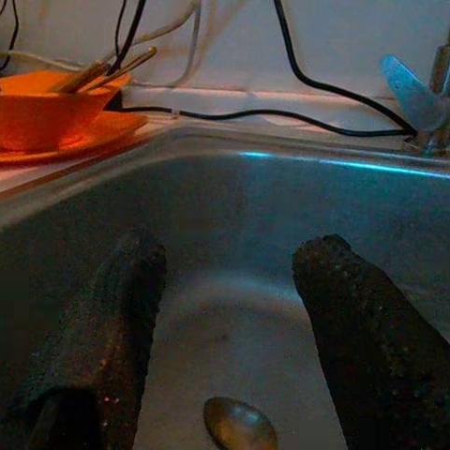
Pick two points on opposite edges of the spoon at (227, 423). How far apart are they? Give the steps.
Physical size ≈ 5.3 cm
Endpoints: (204, 423), (271, 423)
Apparent size = 271 - 204 = 67 px
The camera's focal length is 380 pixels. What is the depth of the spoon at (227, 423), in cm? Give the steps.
Distance = focal length × physical size / apparent size = 380 × 5.3 / 67 = 30.1 cm
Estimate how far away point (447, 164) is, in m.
0.31
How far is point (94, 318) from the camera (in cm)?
6.5
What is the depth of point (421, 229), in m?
0.32
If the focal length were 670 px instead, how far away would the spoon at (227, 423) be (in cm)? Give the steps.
Distance = focal length × physical size / apparent size = 670 × 5.3 / 67 = 53.0 cm
